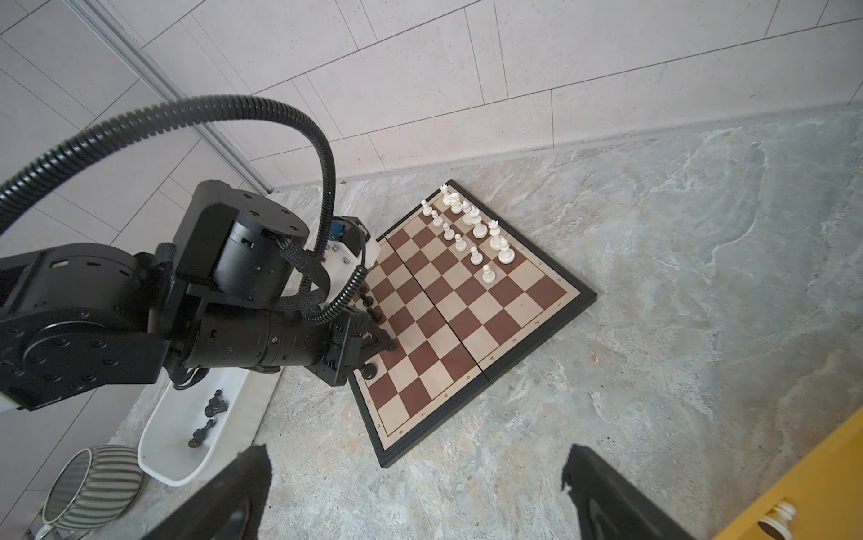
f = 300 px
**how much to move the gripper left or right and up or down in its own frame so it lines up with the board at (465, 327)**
right by 0.064 m; down by 0.115 m

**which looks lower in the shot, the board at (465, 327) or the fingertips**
the fingertips

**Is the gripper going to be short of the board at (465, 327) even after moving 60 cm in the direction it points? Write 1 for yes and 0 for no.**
0

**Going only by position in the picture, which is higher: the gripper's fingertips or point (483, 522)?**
the gripper's fingertips

